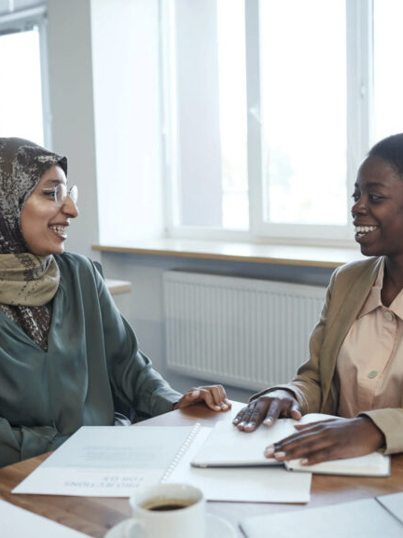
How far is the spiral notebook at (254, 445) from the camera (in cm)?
109.0
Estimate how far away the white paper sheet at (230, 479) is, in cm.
101.9
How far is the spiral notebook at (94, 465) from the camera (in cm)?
110.6
